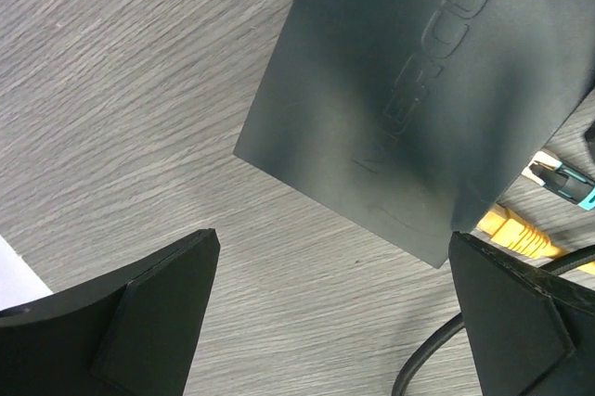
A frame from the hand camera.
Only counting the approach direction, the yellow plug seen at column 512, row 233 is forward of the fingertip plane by 0.4 in.
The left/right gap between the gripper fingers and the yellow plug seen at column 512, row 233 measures 3.0 in to the right.
